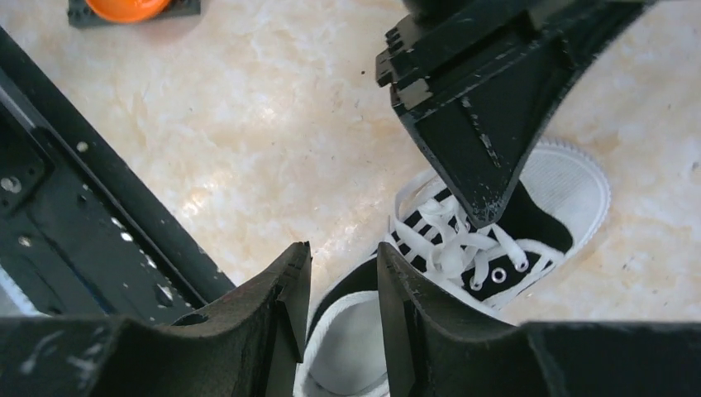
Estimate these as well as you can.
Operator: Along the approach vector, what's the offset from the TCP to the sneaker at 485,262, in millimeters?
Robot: Around 29 mm to go.
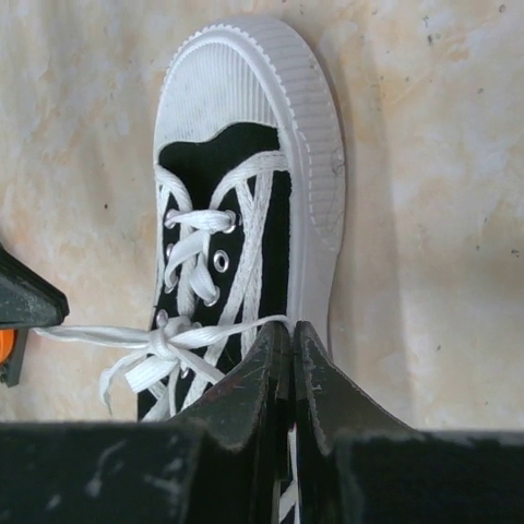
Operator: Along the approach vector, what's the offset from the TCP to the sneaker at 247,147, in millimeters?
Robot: Around 65 mm to go.
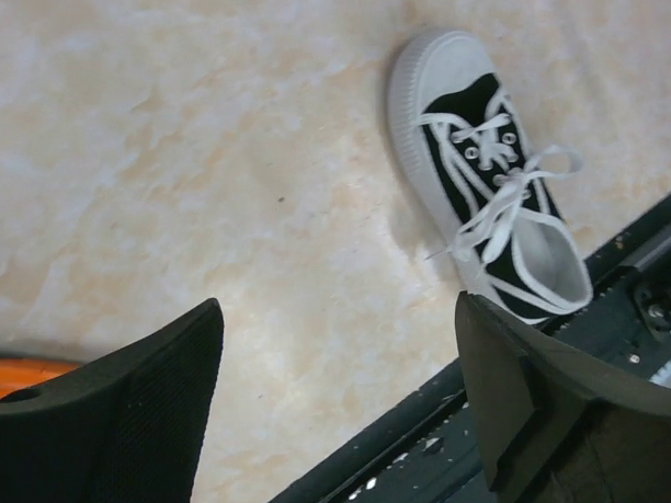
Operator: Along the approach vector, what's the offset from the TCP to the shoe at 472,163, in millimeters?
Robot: Around 194 mm to go.
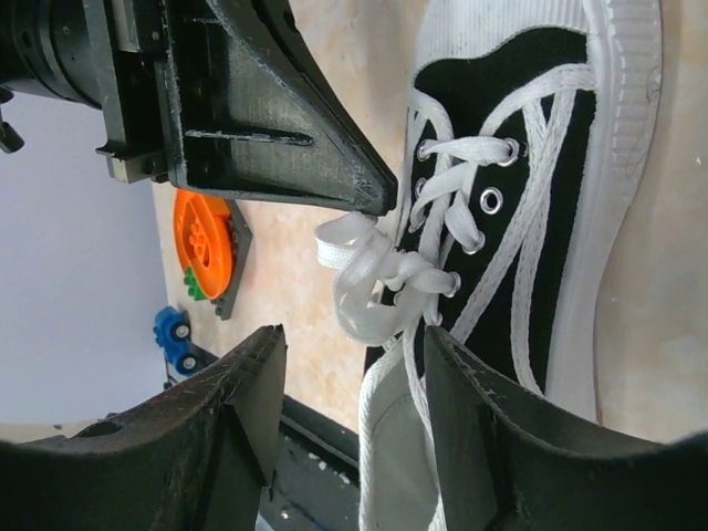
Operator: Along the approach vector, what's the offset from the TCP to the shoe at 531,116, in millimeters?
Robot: Around 43 mm to go.
